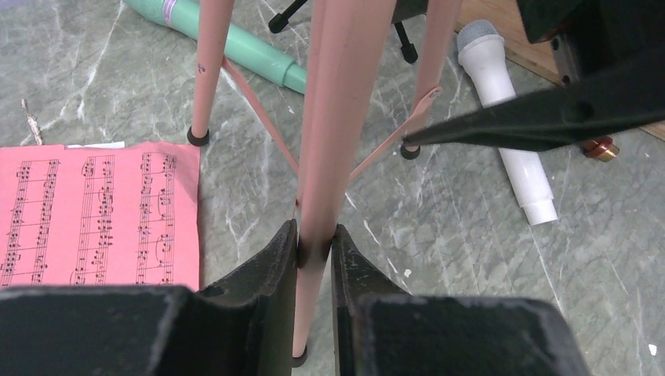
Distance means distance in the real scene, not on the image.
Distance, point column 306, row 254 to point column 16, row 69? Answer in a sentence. The estimated distance from point column 16, row 69 to point column 306, row 254 is 0.394 meters.
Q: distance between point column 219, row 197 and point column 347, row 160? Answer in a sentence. From point column 219, row 197 to point column 347, row 160 it is 0.244 meters.
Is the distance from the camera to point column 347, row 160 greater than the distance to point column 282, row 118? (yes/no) No.
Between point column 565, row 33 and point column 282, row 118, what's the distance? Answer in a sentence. Point column 565, row 33 and point column 282, row 118 sit about 0.251 meters from each other.
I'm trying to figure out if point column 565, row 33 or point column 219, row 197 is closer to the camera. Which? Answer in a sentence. From the camera's viewpoint, the closer of point column 565, row 33 and point column 219, row 197 is point column 565, row 33.
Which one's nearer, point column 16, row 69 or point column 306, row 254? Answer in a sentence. Comparing point column 16, row 69 with point column 306, row 254, the nearer to the camera is point column 306, row 254.
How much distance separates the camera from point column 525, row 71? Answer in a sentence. Point column 525, row 71 sits 0.415 meters from the camera.
